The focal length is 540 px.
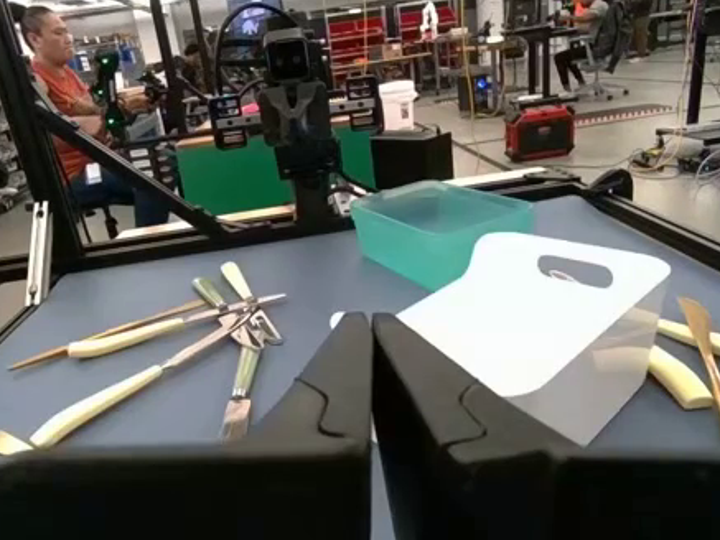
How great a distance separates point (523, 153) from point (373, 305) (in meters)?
4.305

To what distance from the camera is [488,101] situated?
5005mm

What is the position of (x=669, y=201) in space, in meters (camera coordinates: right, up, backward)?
(1.797, 0.400, -3.241)

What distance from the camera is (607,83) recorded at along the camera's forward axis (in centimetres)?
509.2

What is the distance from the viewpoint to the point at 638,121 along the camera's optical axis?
196.10 inches

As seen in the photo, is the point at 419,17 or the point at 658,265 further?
the point at 419,17

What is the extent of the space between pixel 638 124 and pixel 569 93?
25.76 inches

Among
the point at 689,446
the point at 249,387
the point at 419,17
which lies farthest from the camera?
the point at 419,17

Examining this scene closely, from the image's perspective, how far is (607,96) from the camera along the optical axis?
197.66 inches

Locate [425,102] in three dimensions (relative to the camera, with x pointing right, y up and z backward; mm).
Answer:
(637, 1642, -5269)

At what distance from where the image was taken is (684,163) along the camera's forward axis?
3855mm

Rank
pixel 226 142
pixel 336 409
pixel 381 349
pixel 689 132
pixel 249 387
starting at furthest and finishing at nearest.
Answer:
pixel 689 132
pixel 226 142
pixel 249 387
pixel 381 349
pixel 336 409

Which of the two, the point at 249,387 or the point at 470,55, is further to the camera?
the point at 470,55

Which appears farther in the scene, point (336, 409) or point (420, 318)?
point (420, 318)

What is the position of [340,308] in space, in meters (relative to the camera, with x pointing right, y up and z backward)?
(-0.021, -0.038, -0.533)

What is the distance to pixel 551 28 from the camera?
15.485 ft

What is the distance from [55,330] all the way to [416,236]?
0.401 m

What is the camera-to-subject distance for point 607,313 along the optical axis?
30.9 centimetres

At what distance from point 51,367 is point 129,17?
4.309 metres

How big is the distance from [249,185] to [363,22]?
332.7 cm

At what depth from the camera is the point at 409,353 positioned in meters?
0.086

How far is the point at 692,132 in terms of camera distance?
407.6cm

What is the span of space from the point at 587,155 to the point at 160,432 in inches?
179.85
